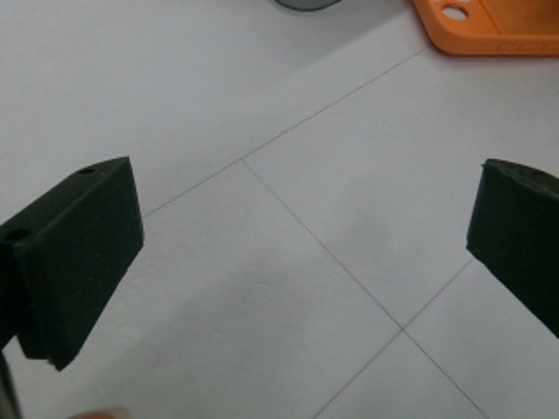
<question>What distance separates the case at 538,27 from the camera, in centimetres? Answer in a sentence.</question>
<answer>The distance between the lens and the case at 538,27 is 22.2 centimetres.</answer>
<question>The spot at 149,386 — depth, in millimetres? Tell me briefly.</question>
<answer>The spot at 149,386 is at a depth of 117 millimetres.</answer>
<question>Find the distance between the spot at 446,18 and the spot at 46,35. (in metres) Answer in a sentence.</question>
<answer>The direct distance between the spot at 446,18 and the spot at 46,35 works out to 0.219 metres.</answer>
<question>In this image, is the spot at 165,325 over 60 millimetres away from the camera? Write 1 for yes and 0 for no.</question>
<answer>1</answer>
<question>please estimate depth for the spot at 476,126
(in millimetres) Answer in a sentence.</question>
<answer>In camera coordinates, the spot at 476,126 has a depth of 183 millimetres.</answer>
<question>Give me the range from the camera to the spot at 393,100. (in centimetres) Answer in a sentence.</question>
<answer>The camera sees the spot at 393,100 at a depth of 18.8 centimetres.</answer>
